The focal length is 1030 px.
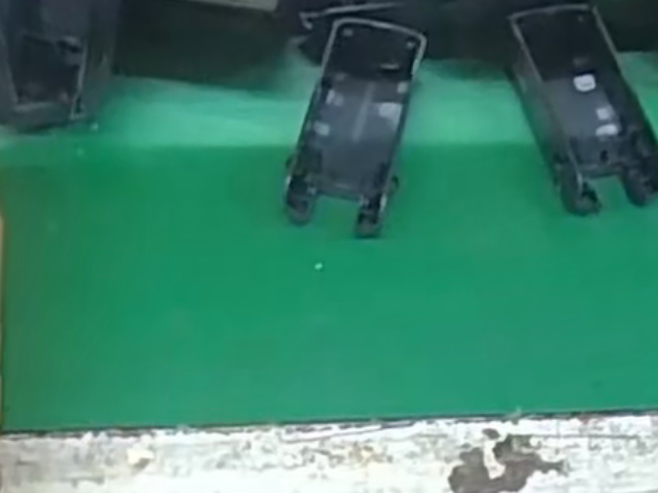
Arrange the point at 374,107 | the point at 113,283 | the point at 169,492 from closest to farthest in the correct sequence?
the point at 169,492 → the point at 113,283 → the point at 374,107

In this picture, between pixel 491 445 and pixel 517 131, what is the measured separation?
159mm

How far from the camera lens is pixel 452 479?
38.5 cm

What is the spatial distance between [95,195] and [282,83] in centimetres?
10.7

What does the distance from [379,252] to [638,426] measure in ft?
0.431

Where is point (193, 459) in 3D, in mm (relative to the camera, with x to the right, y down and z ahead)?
(-50, 80, 386)

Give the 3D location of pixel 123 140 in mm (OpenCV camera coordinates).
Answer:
(-94, -49, 475)

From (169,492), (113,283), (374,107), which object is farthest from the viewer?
(374,107)

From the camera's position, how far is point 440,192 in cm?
46.6

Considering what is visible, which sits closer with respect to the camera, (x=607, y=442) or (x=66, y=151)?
(x=607, y=442)

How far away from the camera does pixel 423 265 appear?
0.455 metres

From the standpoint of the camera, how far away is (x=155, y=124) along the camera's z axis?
48.3 cm

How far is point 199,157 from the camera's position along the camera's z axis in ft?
1.555

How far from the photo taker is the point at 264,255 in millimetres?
453

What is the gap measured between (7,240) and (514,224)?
0.219m

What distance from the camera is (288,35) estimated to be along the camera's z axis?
509mm

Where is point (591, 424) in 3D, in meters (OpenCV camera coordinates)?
(0.102, 0.069, 0.400)

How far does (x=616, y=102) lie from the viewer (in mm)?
481

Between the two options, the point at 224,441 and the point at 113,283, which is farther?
the point at 113,283

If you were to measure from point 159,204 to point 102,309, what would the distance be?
5.7 cm

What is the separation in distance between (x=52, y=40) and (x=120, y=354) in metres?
0.146

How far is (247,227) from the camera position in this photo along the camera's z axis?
45.9cm
